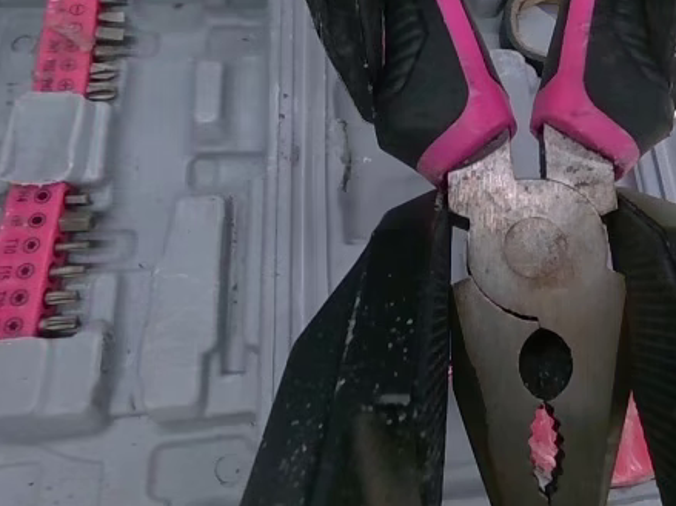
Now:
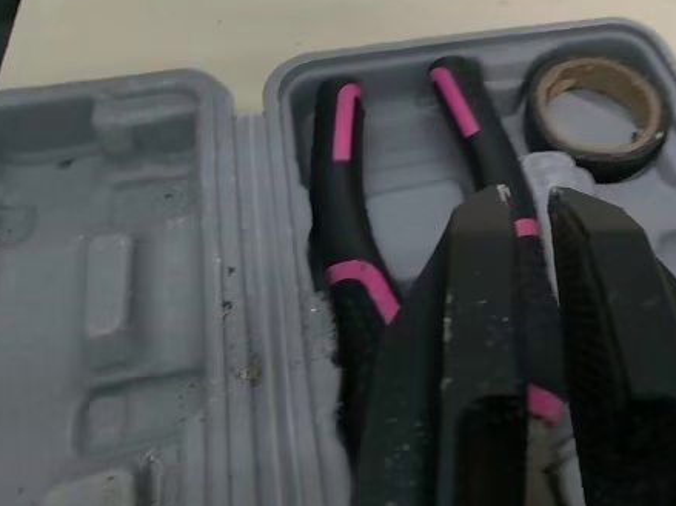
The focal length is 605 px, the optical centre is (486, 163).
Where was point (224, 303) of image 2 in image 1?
[280, 115]
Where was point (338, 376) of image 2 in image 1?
[343, 168]
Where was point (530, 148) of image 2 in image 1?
[500, 44]
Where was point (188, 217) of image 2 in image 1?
[259, 57]
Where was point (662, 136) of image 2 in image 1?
hidden
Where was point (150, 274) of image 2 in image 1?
[233, 90]
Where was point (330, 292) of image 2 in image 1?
[345, 120]
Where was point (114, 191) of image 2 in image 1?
[211, 31]
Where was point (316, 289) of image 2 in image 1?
[336, 117]
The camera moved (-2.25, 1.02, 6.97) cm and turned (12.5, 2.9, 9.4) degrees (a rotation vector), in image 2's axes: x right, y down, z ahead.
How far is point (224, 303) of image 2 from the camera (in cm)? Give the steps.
Same point in image 1: (280, 115)
Lens distortion: small
With the camera's turn undone = (280, 115) rotated by (-12.5, -2.9, -9.4) degrees = (248, 286)
Disparity in x = 248 − 224 = 24 px
Pixels from centre = 248 − 486 = -238 px
Depth = (focal length × move right − pixels from centre × move ahead) ÷ disparity = (605 × (-2.25) − (-238) × 6.97) ÷ 24 = (-1361.25 − (-1658.86)) ÷ 24 = 297.61 ÷ 24 = 12.4 cm
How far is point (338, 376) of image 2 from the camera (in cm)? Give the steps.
Same point in image 1: (343, 168)
Lens distortion: small
With the camera's turn undone = (343, 168) rotated by (-12.5, -2.9, -9.4) degrees = (319, 330)
Disparity in y = 330 − 376 = -46 px
Pixels from centre = 330 − 163 = 167 px
Depth = (focal length × move down − pixels from centre × move ahead) ÷ disparity = (605 × 1.02 − 167 × 6.97) ÷ (-46) = (617.1 − 1163.99) ÷ (-46) = -546.89 ÷ (-46) = 11.9 cm
